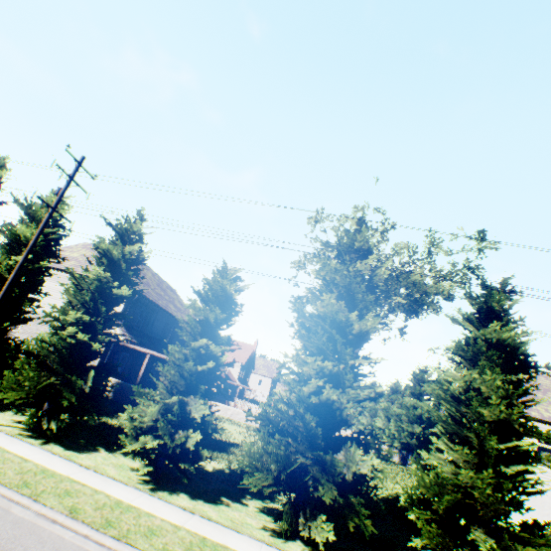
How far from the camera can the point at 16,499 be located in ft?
24.0

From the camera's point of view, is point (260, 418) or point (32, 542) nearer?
point (32, 542)

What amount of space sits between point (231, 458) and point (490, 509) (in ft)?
37.4

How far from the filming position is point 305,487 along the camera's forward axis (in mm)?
10553

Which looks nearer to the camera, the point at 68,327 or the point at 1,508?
the point at 1,508

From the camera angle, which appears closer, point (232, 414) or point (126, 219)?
point (126, 219)

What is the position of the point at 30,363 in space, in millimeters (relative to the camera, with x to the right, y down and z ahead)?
(-10576, 3838, 13114)

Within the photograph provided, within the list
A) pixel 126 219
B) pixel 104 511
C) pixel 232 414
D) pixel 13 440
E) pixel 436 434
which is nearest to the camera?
pixel 104 511

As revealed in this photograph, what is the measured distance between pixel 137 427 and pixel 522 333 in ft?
46.7

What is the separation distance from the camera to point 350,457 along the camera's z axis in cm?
967

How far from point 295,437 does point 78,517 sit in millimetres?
7141

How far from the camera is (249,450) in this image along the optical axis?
1185 cm

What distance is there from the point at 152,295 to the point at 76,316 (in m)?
12.6

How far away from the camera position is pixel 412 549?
12332 mm

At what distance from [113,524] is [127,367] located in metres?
17.8

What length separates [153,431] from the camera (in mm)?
11339

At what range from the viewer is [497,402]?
10.8 meters

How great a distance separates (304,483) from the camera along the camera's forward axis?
34.9 feet

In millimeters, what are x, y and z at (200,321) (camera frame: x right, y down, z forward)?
(-3200, 1963, 13163)

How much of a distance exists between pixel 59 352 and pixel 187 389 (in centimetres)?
595

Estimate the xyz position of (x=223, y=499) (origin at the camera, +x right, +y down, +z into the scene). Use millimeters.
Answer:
(-2002, 8641, 11737)

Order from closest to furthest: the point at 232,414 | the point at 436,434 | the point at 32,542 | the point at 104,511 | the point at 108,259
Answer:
the point at 32,542 → the point at 104,511 → the point at 108,259 → the point at 232,414 → the point at 436,434

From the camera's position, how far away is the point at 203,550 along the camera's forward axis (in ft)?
24.9
